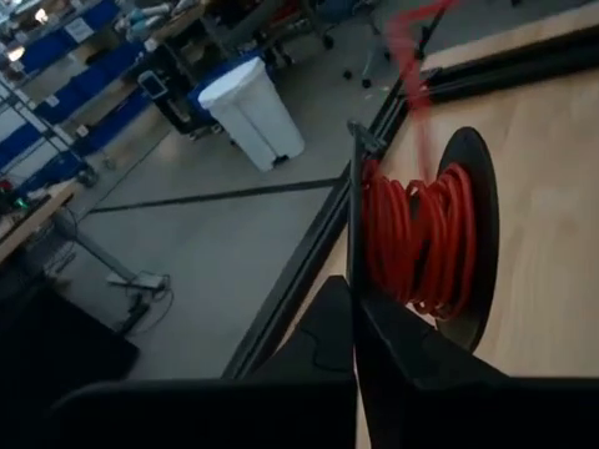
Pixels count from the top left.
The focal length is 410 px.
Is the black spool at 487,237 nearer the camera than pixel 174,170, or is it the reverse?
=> The black spool at 487,237.
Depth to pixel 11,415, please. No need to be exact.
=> Somewhere near 1.58 meters.
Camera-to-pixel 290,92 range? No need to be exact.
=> Maybe 3.60 meters.
